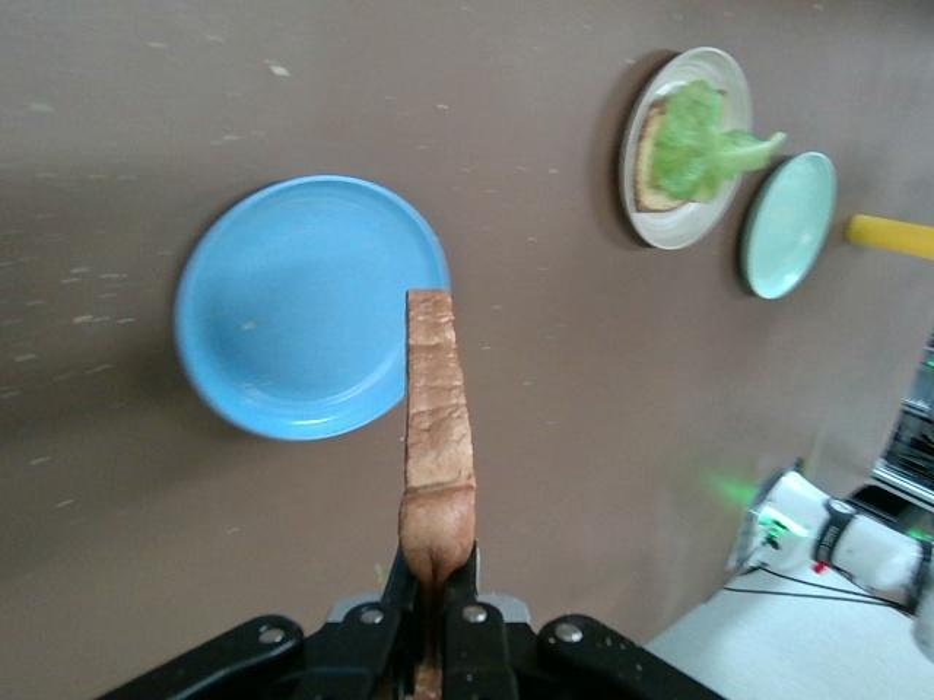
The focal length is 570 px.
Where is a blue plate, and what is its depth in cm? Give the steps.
Pixel: (289, 305)
Edges: (251, 430), (359, 179)
Span in the image = sqrt((359 - 251)**2 + (430 - 179)**2) = 273 px
Physical span ~ 19.4 cm
Depth = focal length * physical span / span in the image = 570 * 19.4 / 273 = 40.5 cm
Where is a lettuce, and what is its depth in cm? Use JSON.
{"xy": [695, 156], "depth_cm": 56.8}
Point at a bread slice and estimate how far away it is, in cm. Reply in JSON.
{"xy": [653, 200], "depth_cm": 57.7}
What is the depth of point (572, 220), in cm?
55.3
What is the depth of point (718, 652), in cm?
112.6
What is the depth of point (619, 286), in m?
0.63
